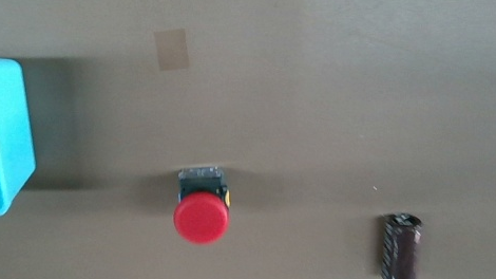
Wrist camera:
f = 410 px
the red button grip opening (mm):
40
